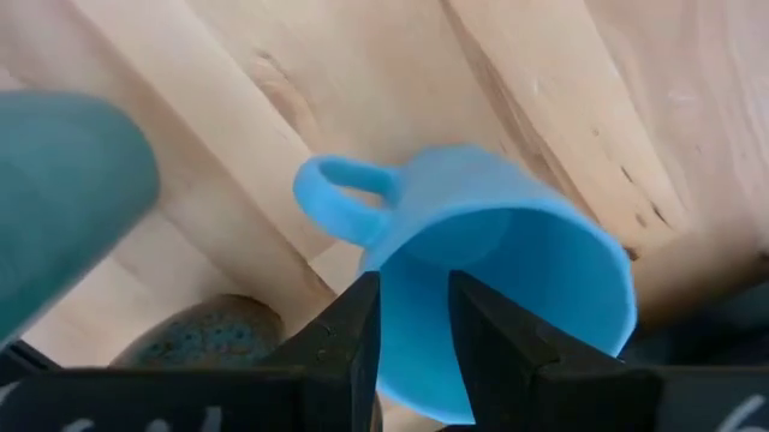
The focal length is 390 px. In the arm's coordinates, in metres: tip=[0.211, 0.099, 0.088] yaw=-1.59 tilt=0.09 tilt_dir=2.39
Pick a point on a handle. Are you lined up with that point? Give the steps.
Handle: pixel (345, 216)
Where the gripper would land: (415, 175)
Error right in the image ~ -0.022 m
Error up in the image ~ 0.014 m, after correcting for the viewing angle (in raw pixels, the point is below the landing spot)
Image right, in the arm's axes = (cos(yaw), sin(yaw)) = (cos(-1.59), sin(-1.59)) = (-0.019, -1.000)
Image up, in the arm's axes = (-sin(yaw), cos(yaw)) = (1.000, -0.019)
Move = error right * image right + error up * image up = -0.022 * (-0.019, -1.000) + 0.014 * (1.000, -0.019) = (0.014, 0.022) m
New position = tip + move = (0.211, 0.099) + (0.014, 0.022) = (0.225, 0.121) m
Length of the move = sqrt(0.014**2 + 0.022**2) = 0.026 m
Lined up (within 0.02 m)? 0.026 >= 0.02, so no
